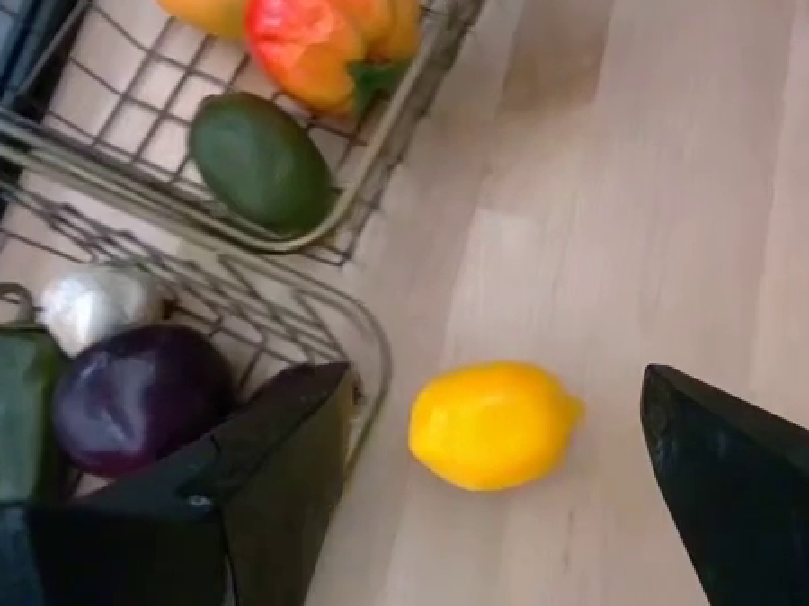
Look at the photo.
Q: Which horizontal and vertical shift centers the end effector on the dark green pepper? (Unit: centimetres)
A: Left by 19cm; down by 9cm.
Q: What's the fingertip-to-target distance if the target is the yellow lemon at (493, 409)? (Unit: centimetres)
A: 12cm.
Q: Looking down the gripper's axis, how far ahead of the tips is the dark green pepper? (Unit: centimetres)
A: 11cm.
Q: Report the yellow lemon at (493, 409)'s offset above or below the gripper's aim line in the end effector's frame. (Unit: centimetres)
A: Down by 6cm.
